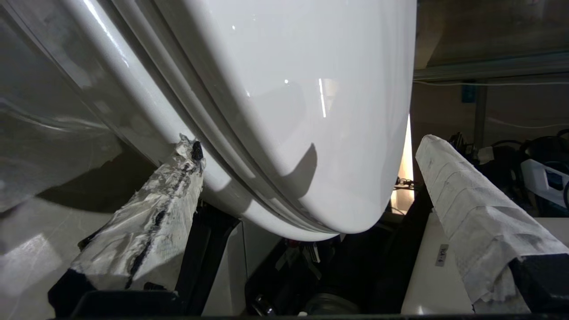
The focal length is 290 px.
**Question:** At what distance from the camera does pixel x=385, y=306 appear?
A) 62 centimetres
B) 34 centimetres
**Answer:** B

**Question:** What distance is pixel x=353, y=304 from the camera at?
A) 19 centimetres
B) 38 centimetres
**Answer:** B

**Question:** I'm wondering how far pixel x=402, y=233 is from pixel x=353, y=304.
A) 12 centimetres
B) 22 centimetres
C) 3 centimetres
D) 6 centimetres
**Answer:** A

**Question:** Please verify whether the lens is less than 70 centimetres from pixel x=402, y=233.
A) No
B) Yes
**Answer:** B

